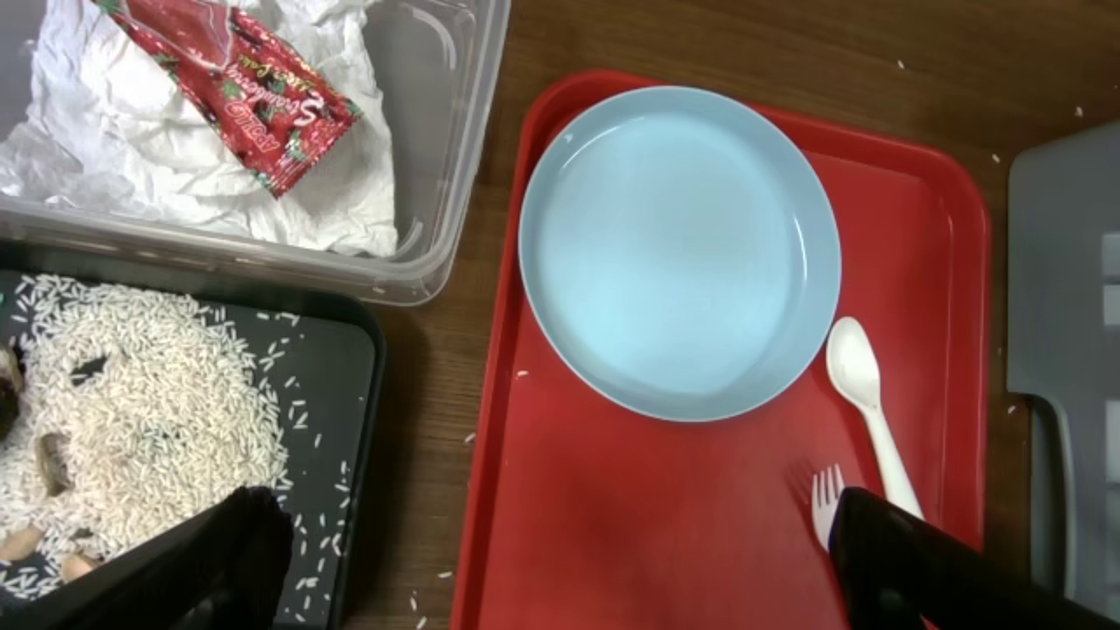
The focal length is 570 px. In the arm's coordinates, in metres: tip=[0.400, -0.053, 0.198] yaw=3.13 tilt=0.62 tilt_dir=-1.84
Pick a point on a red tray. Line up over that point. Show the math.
Red tray: pixel (639, 531)
Spot straight below the gripper: (488, 437)
Error right in the image ≈ 0.083 m
Error up in the image ≈ -0.050 m
Image right, in the arm's axes = (cos(yaw), sin(yaw)) = (cos(3.13), sin(3.13)) = (-1.000, 0.012)
Image up, in the arm's axes = (-sin(yaw), cos(yaw)) = (-0.012, -1.000)
Move = error right × image right + error up × image up = 0.083 × (-1.000, 0.012) + (-0.050) × (-0.012, -1.000) = (-0.082, 0.051) m
New position = tip + move = (0.400, -0.053) + (-0.082, 0.051) = (0.318, -0.002) m
Distance to move = √((-0.082)² + 0.051²) = 0.097 m
Lined up before moving (within 0.02 m)? 0.097 ≥ 0.02, so no
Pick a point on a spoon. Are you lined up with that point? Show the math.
Spoon: pixel (849, 356)
Spot straight below the gripper: (488, 437)
Error right in the image ≈ 0.207 m
Error up in the image ≈ 0.045 m
Image right, in the arm's axes = (cos(yaw), sin(yaw)) = (cos(3.13), sin(3.13)) = (-1.000, 0.012)
Image up, in the arm's axes = (-sin(yaw), cos(yaw)) = (-0.012, -1.000)
Move = error right × image right + error up × image up = 0.207 × (-1.000, 0.012) + 0.045 × (-0.012, -1.000) = (-0.208, -0.043) m
New position = tip + move = (0.400, -0.053) + (-0.208, -0.043) = (0.192, -0.096) m
Distance to move = √((-0.208)² + (-0.043)²) = 0.212 m
Lined up (within 0.02 m)? 0.212 ≥ 0.02, so no
